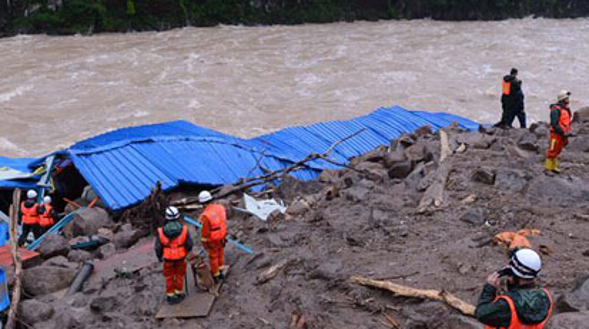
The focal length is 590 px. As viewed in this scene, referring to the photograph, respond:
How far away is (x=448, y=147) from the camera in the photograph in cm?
1014

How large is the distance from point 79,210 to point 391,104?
11844 mm

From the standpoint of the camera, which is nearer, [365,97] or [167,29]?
[365,97]

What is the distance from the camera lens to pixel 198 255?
677 cm

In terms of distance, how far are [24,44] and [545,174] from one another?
25894mm

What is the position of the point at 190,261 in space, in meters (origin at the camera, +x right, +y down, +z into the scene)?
(-1.19, 1.11, 6.69)

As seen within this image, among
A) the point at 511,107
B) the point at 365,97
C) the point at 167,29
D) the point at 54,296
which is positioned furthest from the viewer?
the point at 167,29

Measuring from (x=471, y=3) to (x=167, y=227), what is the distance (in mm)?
37071

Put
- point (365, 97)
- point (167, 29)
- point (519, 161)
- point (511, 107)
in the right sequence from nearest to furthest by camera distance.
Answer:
1. point (519, 161)
2. point (511, 107)
3. point (365, 97)
4. point (167, 29)

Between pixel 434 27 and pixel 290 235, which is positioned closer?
pixel 290 235

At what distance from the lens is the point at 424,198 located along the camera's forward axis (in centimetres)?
780

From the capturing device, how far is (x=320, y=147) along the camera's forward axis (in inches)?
487

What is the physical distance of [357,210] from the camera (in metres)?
7.84

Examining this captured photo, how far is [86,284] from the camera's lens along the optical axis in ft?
23.3

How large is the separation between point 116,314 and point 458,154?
19.9 ft

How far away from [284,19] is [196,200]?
27.5 metres

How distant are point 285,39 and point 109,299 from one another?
2495 centimetres

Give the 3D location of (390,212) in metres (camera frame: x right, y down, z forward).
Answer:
(1.24, 0.63, 7.61)

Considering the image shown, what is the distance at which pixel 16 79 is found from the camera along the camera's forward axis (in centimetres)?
2114

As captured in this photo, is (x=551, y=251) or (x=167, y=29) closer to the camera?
(x=551, y=251)

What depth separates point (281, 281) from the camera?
6.25 metres

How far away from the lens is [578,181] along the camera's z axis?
24.3 ft

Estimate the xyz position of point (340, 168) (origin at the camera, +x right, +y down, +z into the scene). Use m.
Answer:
(0.88, 0.08, 11.24)
